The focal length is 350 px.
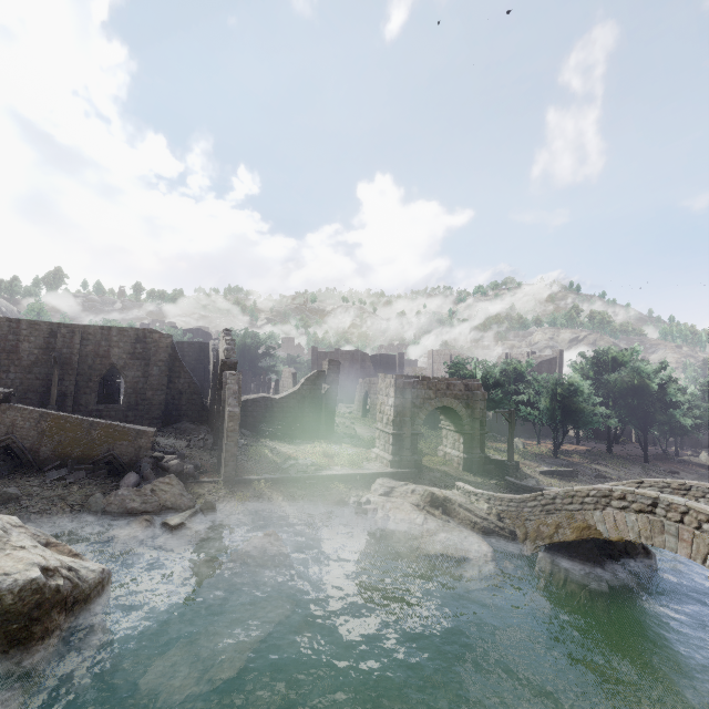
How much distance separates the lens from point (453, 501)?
58.1 feet

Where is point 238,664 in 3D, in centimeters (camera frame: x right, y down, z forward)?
(-312, 833, 954)

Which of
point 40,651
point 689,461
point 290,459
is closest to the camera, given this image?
point 40,651

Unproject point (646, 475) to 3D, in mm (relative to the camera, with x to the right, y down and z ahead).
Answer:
(27251, 11324, 33094)

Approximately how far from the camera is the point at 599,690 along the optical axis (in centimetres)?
981

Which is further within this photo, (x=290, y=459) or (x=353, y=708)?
(x=290, y=459)

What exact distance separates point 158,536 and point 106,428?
262 inches

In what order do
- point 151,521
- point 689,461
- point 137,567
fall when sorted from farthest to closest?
point 689,461 > point 151,521 > point 137,567

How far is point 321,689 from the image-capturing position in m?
9.27

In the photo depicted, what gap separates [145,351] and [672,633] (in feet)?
105

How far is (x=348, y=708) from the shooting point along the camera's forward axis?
8805mm

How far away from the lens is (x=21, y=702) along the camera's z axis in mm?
7219

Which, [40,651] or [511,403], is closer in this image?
[40,651]

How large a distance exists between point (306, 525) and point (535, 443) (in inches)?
1447

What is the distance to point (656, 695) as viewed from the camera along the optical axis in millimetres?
9781

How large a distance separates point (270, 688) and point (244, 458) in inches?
522

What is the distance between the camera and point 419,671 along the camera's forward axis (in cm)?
1007

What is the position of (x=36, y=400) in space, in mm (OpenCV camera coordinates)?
(-21296, 3074, 23703)

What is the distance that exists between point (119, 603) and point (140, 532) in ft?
8.55

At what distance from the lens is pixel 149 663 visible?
368 inches

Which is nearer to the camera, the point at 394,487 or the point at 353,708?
the point at 353,708

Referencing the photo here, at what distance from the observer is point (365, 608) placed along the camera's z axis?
12469mm

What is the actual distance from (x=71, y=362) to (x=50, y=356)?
4.38ft
